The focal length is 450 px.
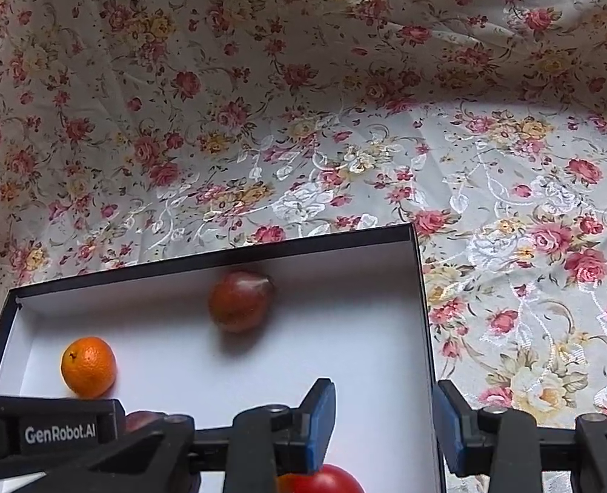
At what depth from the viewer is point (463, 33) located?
13.24 inches

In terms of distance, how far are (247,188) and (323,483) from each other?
10.02 inches

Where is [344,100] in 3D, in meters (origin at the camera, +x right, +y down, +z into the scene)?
(0.035, -0.136, 0.405)

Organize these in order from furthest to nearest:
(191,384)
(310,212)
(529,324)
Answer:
(310,212) > (191,384) > (529,324)

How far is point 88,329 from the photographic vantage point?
31.4 centimetres

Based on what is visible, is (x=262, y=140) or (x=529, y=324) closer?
(x=529, y=324)

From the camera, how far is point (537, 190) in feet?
0.913

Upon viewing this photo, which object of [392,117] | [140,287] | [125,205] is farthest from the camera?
[125,205]

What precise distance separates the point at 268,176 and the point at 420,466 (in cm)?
25.9

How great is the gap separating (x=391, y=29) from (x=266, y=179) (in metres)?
0.167

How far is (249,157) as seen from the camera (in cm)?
40.7

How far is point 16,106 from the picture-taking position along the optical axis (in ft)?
1.208

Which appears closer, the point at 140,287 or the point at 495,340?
the point at 495,340

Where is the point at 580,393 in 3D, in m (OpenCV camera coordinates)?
(0.137, 0.073, 0.187)

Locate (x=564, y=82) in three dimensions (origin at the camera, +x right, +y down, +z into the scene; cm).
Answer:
(22.2, -15.1, 33.2)

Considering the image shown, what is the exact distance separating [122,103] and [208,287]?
0.232 metres

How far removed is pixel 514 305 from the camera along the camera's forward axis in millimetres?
231

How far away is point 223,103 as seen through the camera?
1.365 ft

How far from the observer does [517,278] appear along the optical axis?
0.788ft

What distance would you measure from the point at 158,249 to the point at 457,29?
1.008 ft

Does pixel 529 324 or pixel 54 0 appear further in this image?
pixel 54 0

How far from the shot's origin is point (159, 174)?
16.58 inches
